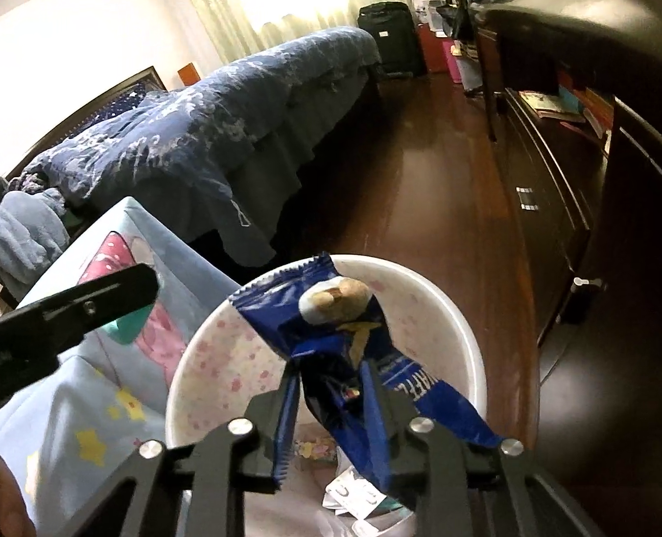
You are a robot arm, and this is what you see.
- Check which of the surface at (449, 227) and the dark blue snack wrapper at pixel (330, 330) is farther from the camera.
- the surface at (449, 227)
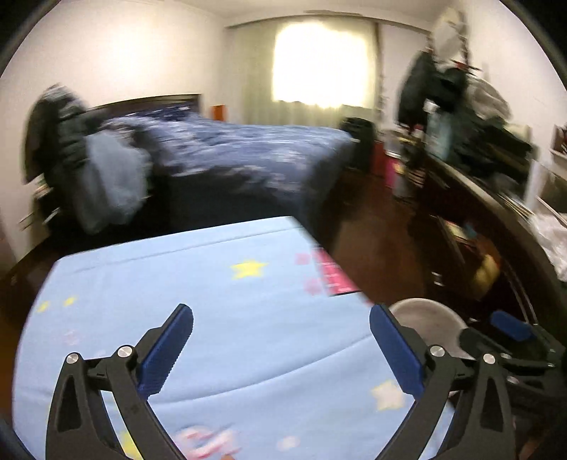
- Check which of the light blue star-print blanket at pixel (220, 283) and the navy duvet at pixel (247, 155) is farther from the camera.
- the navy duvet
